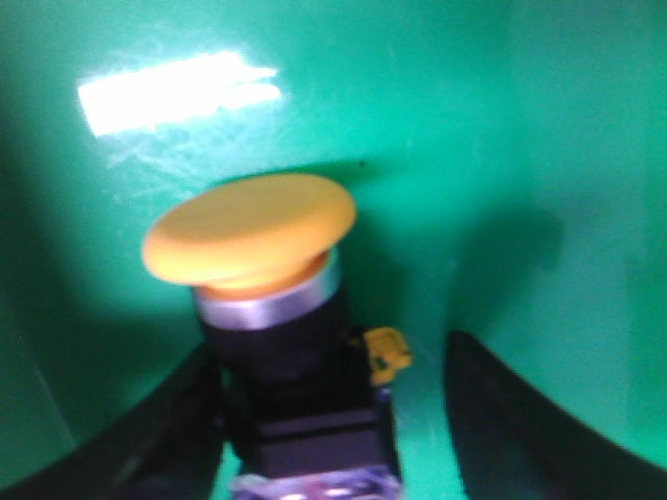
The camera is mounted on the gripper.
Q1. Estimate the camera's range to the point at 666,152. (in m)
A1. 0.109

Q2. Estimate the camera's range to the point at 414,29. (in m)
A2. 0.099

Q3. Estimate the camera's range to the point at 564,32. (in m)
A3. 0.100

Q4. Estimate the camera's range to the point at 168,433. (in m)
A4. 0.080

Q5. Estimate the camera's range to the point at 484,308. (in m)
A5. 0.121

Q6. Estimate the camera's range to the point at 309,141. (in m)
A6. 0.106

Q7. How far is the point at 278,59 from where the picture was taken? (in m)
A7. 0.100

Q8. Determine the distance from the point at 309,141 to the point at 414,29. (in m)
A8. 0.029

